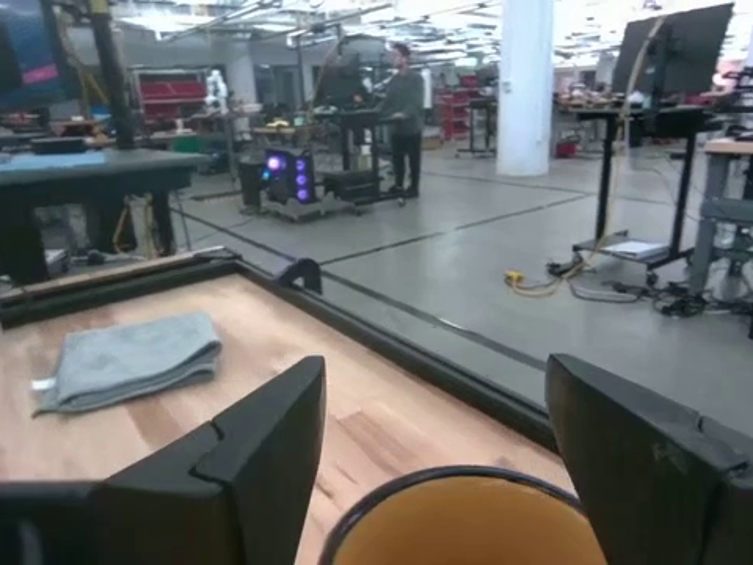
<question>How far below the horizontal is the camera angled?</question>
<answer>21°.</answer>
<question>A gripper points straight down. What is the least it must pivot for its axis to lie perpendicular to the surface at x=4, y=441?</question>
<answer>0°.</answer>
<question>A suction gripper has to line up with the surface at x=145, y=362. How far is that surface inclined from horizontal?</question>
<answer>3°.</answer>
